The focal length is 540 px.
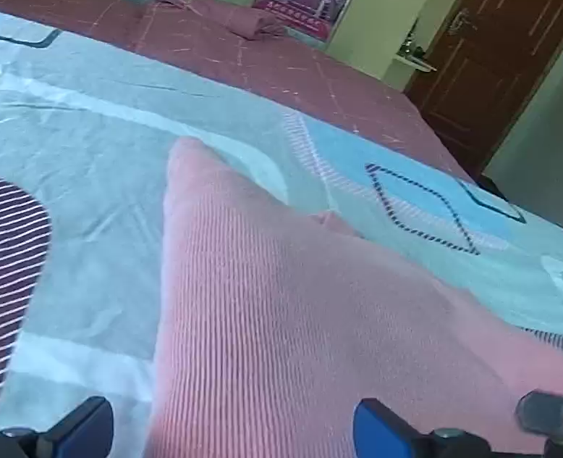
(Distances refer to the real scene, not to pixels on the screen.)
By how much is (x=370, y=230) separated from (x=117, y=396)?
0.836 feet

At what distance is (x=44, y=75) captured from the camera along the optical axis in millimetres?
377

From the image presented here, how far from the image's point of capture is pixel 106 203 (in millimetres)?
290

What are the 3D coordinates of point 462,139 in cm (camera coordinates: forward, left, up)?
(339.4, -119.1, 60.1)

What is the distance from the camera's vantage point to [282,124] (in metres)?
0.496

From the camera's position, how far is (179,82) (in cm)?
47.1

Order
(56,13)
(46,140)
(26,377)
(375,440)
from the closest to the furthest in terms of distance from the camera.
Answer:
(375,440) → (26,377) → (46,140) → (56,13)

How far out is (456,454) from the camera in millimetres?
89

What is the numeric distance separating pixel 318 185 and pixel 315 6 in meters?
2.159

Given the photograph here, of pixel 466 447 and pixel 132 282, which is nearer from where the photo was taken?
pixel 466 447

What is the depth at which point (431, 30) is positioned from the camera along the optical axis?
2.884 m

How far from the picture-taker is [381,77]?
101.66 inches

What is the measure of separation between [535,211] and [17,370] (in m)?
3.377

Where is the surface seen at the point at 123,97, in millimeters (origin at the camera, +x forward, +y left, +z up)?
(403, 122, 105)

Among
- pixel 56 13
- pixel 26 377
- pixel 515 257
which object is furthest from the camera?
pixel 56 13

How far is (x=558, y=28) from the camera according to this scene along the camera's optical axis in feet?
9.844

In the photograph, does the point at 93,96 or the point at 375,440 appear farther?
the point at 93,96

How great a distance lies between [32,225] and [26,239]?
0.012m

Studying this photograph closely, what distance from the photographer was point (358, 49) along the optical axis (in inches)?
97.76

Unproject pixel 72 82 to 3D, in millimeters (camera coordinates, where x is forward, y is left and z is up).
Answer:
(386, 160, 116)

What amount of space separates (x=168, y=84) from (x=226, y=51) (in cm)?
104.3

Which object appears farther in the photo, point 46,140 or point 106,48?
point 106,48

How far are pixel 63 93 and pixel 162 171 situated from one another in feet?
0.350
